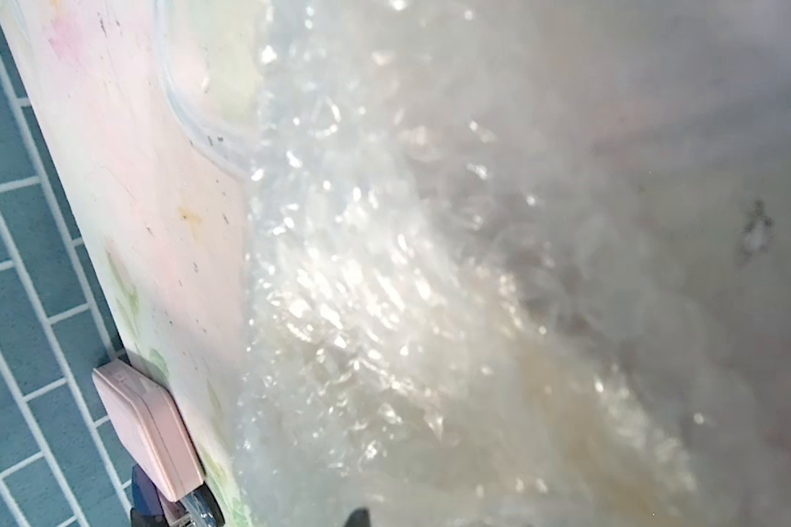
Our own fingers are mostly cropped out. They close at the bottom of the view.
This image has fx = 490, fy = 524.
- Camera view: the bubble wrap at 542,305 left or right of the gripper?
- Right!
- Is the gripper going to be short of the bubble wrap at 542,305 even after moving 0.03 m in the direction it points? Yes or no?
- No
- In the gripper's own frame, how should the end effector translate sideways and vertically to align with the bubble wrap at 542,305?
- 0.016 m to the right; 0.039 m up
